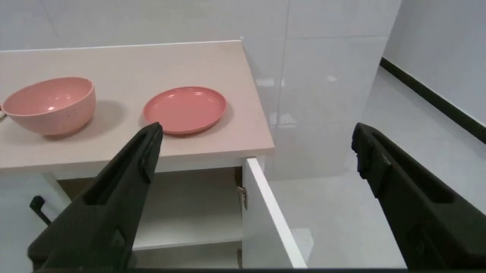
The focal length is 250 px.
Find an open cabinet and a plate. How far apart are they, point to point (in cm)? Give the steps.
Open cabinet: at (190, 220), depth ≈ 72.2 cm
Plate: at (186, 108), depth ≈ 53.5 cm
Gap in the image plane ≈ 30.5 cm
Depth gap = 72.2 − 53.5 = 18.7 cm
Total distance = √(gap in the image plane² + depth gap²) = √(30.5² + 18.7²) = 35.8 cm
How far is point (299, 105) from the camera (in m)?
1.10
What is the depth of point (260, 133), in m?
0.46
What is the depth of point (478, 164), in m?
1.33
